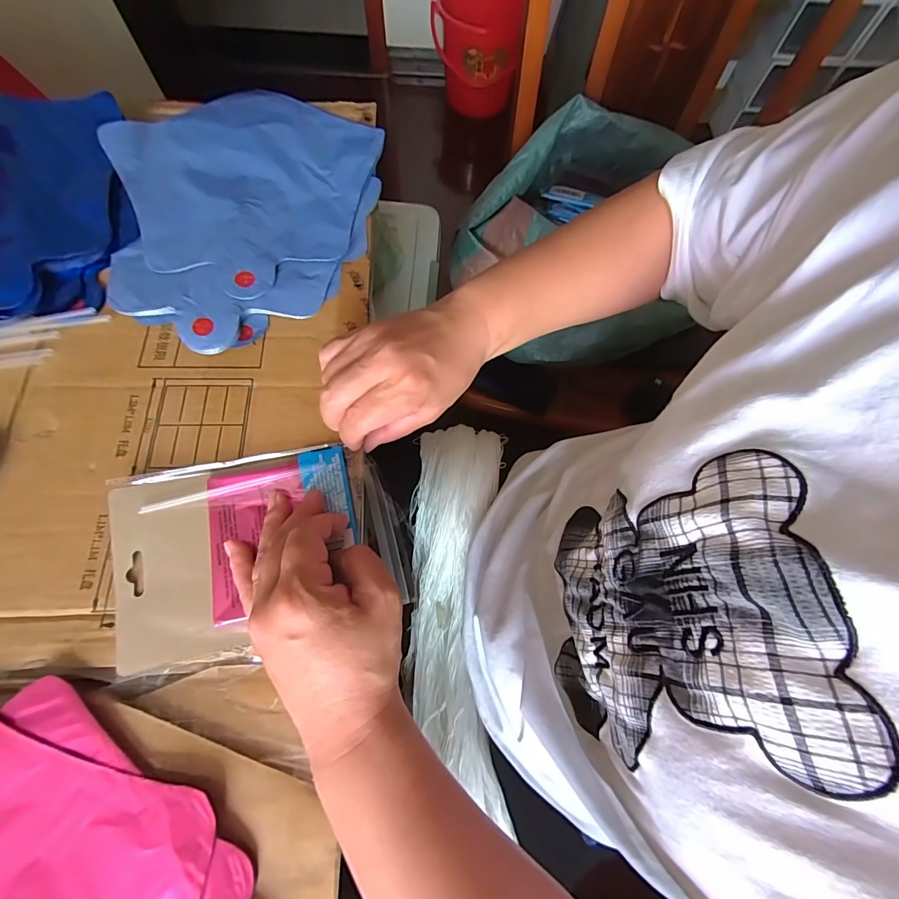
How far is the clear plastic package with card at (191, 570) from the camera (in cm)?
26.9
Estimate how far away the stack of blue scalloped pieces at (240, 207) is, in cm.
36.0
